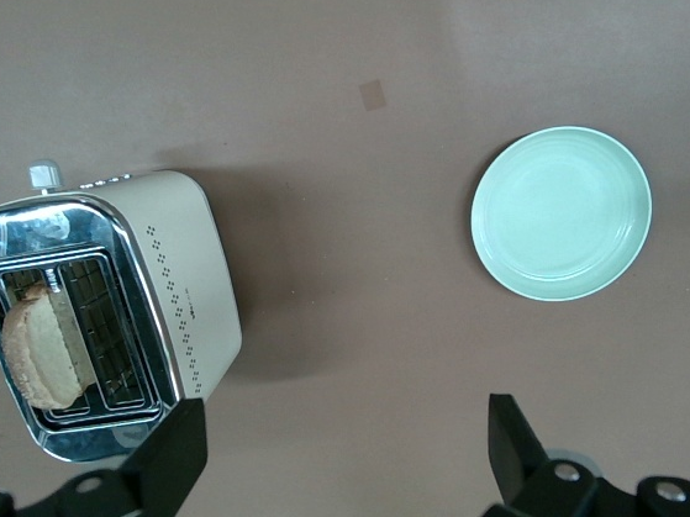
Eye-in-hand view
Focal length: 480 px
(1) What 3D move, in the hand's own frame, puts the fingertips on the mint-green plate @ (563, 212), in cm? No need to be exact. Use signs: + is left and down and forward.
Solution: [-22, -4, 39]
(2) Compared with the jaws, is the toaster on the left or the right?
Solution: left
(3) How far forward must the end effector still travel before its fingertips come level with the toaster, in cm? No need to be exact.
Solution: 25
